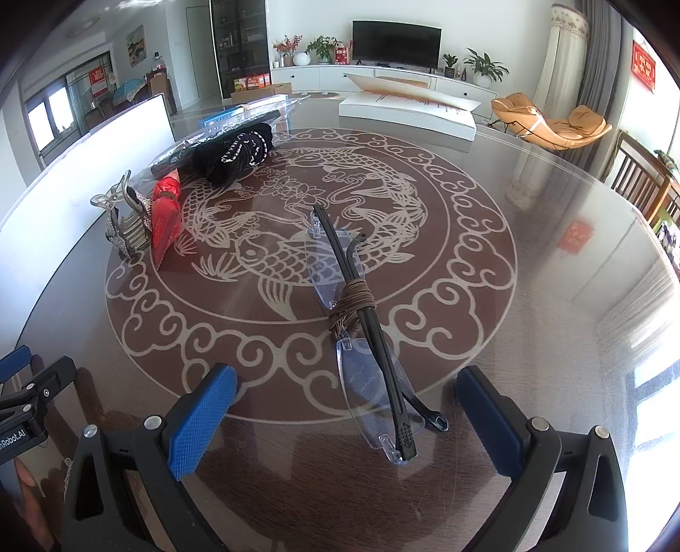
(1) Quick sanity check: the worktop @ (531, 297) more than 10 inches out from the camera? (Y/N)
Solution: N
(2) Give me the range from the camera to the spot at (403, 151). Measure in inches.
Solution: 10.0 inches
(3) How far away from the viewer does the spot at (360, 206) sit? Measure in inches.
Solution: 7.4 inches
